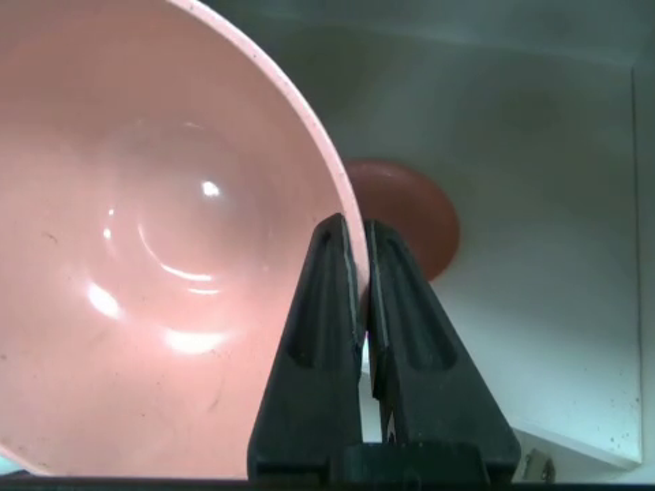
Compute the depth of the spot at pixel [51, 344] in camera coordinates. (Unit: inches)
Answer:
About 6.6 inches from the camera.
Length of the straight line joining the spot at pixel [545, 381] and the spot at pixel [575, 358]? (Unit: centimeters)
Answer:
3.0 centimeters
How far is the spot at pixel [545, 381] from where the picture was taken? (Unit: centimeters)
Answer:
Roughly 29.3 centimeters.
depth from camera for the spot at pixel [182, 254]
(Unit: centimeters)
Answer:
About 18.1 centimeters.
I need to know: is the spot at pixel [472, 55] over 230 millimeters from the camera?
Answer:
yes
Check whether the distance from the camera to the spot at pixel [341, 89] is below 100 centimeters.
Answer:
yes
